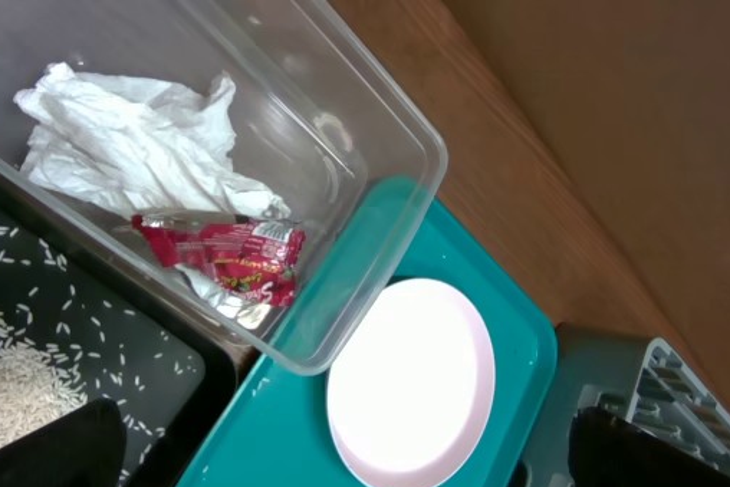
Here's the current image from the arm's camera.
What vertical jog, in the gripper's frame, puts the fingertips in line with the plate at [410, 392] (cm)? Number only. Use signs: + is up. -22.3
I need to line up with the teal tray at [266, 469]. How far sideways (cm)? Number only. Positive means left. 6.3
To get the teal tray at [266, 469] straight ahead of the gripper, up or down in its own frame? down
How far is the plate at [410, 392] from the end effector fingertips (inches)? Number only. 13.6
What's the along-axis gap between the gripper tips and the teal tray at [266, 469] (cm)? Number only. 17.6
